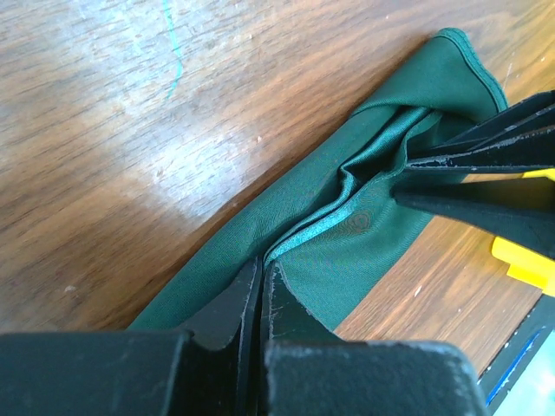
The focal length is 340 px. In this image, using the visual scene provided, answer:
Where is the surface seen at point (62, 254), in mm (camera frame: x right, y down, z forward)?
(-71, 14, 108)

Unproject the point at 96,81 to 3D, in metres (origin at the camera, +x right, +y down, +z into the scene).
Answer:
(-0.056, -0.039, 0.101)

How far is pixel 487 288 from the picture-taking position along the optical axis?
0.335 m

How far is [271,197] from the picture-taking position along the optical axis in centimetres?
14.3

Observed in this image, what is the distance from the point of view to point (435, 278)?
0.864 feet

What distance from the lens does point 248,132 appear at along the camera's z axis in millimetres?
135

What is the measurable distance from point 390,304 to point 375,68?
15.5 cm

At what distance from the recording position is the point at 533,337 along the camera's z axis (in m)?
0.479

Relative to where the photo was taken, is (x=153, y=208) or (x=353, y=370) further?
(x=153, y=208)

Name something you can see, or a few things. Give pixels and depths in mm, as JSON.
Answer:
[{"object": "napkin", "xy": [347, 225], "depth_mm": 168}]

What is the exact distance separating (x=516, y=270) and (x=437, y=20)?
244mm

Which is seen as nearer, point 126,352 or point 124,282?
point 126,352

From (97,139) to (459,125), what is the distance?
0.182m

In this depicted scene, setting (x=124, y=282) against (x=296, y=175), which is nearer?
(x=124, y=282)

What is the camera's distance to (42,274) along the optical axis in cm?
10.6

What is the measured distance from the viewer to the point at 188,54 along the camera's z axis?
0.372ft

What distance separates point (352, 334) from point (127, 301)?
0.146 meters

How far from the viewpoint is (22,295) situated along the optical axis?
105mm
